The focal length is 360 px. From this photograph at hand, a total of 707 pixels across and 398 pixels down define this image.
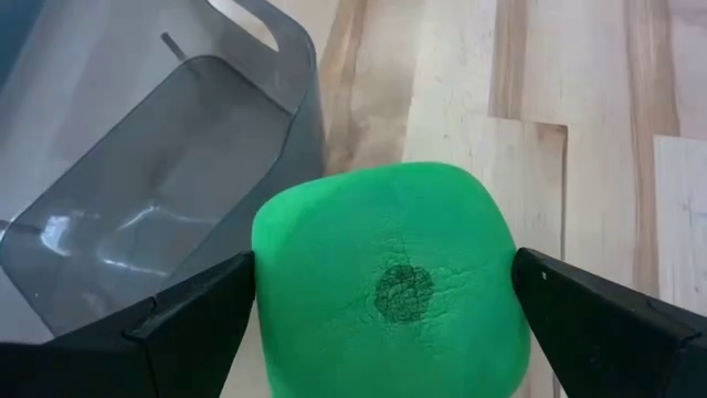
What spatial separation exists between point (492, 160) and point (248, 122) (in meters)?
0.133

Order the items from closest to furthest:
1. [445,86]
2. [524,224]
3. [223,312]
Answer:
[223,312]
[524,224]
[445,86]

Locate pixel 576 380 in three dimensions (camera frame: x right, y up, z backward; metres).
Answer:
(0.051, -0.041, -0.082)

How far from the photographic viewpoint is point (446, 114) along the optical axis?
0.621ft

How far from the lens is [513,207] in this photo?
174mm

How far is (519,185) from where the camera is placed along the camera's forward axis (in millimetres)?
176

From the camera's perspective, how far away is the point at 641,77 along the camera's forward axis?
0.184 m

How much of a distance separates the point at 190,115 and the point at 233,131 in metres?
0.029

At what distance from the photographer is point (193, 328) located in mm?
72

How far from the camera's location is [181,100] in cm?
20.8

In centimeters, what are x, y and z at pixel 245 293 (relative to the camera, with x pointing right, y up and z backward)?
(-3.0, -2.4, -9.7)

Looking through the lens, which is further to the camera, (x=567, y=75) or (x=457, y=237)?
(x=567, y=75)

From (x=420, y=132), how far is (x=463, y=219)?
0.327 ft

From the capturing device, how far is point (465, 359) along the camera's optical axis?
8.9 cm

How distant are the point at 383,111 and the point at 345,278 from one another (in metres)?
0.123

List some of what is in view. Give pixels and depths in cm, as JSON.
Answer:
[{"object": "green die", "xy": [389, 281], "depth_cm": 9.2}]

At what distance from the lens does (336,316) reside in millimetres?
91

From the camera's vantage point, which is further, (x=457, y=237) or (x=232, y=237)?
(x=232, y=237)
